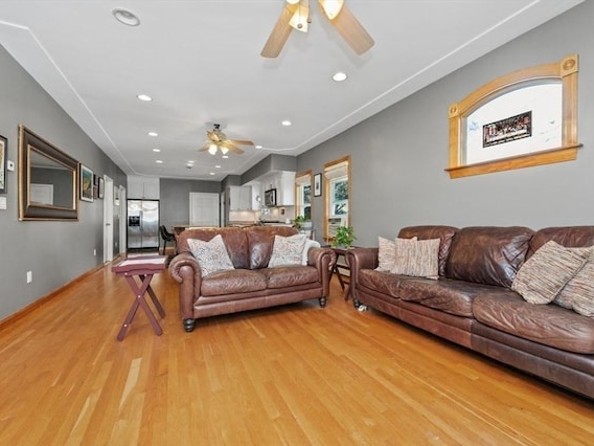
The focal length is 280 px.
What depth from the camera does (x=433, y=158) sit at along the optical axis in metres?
3.34

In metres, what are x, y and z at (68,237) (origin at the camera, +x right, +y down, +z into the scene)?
(-3.42, 0.21, 4.45)

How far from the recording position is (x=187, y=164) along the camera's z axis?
8177 mm

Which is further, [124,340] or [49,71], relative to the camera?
[49,71]

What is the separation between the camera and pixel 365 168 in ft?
14.8

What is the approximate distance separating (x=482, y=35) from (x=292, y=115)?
103 inches

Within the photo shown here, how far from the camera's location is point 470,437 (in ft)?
4.30

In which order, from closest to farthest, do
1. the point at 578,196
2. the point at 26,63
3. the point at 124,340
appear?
the point at 578,196
the point at 124,340
the point at 26,63

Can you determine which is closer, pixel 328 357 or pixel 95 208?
pixel 328 357

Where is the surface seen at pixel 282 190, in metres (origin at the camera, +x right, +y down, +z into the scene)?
(-0.32, -0.80, 6.92)

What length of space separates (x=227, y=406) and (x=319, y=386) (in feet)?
1.81

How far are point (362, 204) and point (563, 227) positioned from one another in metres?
2.72

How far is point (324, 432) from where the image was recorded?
138cm

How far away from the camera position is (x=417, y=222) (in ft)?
11.7

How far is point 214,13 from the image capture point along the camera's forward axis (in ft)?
7.38

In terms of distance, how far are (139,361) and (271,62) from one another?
293 cm

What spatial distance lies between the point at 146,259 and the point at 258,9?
2.51 meters

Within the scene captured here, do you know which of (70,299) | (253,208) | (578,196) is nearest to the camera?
(578,196)

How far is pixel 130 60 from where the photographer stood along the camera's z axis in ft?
9.60

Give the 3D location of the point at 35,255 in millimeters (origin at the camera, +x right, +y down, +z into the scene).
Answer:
(-3002, 379, 3428)

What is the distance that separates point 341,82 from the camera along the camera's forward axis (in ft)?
11.0

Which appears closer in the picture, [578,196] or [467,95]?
[578,196]

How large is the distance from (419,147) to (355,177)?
1.38 m
